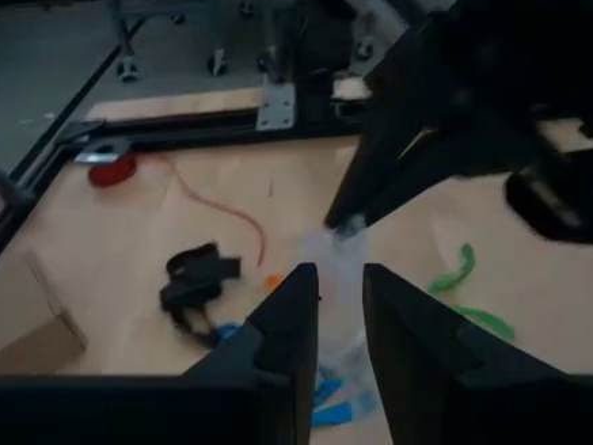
Question: If you cut the photo in half but wanted to keep the black clip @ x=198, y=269, which half would you throw away, left or right?
Answer: right

Question: To centre the black clip in a zoomed-in view, which direction should the image itself be dragged, right or left?
Answer: right

